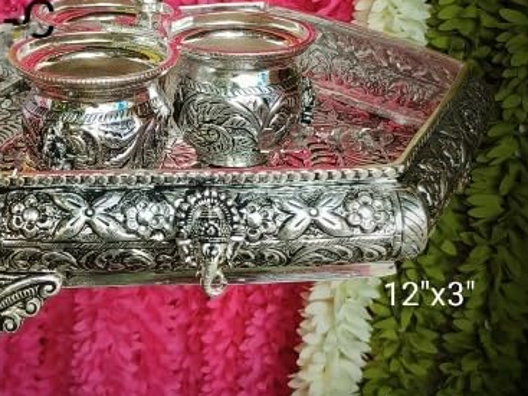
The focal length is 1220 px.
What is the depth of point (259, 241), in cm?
48.2
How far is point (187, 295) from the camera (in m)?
0.736
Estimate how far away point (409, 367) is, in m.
0.711
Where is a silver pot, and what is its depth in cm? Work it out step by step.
Position in the image: (95, 98)
Opposite edges: (12, 64), (170, 113)
Size in pixels = sqrt((170 - 12)^2 + (113 - 64)^2) = 165 px
Physical size: about 6.8 cm
Depth = focal length * physical size / size in pixels = 1220 * 6.8 / 165 = 50.3 cm
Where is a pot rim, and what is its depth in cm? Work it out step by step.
Position in the image: (91, 42)
Opposite edges: (9, 61), (176, 58)
Size in pixels = sqrt((176 - 9)^2 + (61 - 58)^2) = 167 px
Physical size: about 7.3 cm
Depth = focal length * physical size / size in pixels = 1220 * 7.3 / 167 = 53.3 cm
